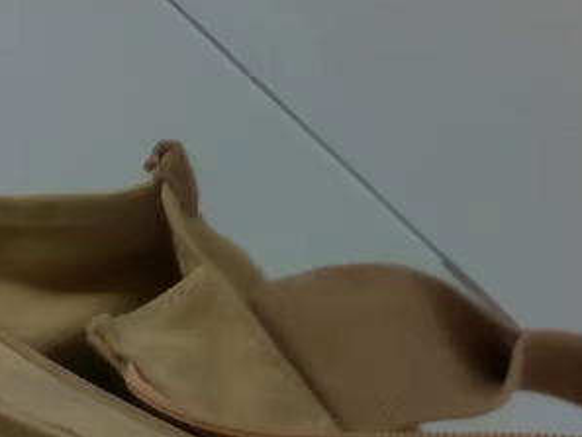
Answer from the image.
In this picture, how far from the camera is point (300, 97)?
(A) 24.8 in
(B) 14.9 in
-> A
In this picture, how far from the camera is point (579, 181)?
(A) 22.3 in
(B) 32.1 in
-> A
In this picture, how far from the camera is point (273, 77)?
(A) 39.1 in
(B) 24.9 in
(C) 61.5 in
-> B
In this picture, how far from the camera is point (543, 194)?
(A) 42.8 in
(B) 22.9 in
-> B
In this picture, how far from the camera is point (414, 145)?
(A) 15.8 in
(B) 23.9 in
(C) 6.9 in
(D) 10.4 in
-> B
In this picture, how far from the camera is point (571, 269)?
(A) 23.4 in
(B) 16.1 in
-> A
